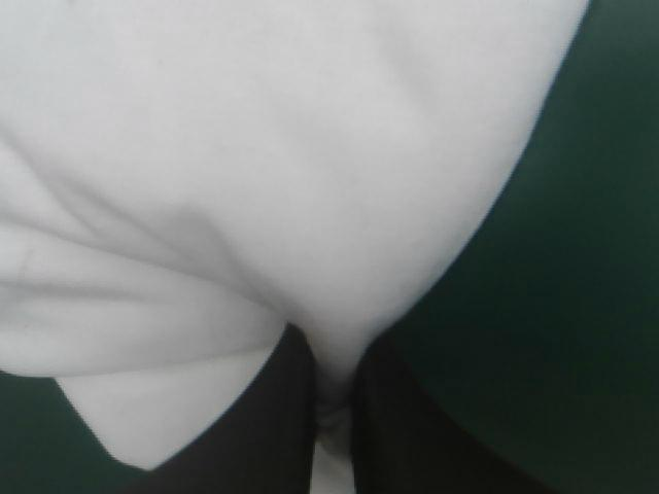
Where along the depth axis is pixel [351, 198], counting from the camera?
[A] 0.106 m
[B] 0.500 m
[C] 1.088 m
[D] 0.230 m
A

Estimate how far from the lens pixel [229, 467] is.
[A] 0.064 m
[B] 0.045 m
A

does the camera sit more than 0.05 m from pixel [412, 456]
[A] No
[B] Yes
B

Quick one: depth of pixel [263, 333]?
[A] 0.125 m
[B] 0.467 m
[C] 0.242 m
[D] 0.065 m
A

